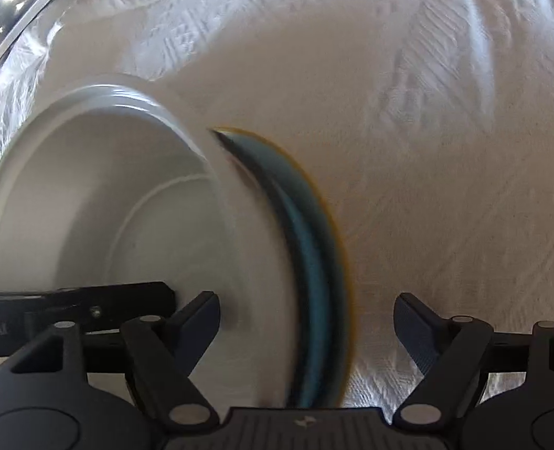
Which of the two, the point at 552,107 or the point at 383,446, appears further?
the point at 552,107

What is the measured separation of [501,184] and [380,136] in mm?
66

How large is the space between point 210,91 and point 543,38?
0.723 feet

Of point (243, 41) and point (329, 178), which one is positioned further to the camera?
point (243, 41)

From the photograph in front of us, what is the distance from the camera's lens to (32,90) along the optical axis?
1.309ft

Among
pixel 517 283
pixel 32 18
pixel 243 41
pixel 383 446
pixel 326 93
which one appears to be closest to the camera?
pixel 383 446

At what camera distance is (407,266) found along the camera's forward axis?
0.554ft

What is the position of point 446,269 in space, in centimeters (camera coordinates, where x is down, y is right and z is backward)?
(2.0, 7.3, -15.8)

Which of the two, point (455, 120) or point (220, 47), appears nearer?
point (455, 120)

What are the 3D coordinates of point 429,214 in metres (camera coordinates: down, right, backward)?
(-0.004, 0.069, -0.167)

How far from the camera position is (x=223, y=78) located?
0.266 m

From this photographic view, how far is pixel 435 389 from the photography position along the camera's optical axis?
0.200 ft

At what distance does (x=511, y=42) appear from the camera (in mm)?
154

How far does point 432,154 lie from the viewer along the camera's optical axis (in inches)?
6.75

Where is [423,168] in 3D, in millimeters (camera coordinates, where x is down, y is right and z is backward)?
(-26, 68, -173)

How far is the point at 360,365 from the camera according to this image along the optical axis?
172 millimetres

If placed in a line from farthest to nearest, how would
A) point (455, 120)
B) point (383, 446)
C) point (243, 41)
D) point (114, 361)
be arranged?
point (243, 41)
point (455, 120)
point (114, 361)
point (383, 446)

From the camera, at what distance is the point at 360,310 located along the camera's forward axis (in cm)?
17.7

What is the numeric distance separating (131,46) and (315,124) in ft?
0.862

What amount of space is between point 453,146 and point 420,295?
0.231ft

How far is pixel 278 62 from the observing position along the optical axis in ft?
0.783

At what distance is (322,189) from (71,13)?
0.400 m

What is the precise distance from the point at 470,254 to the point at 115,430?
150 mm
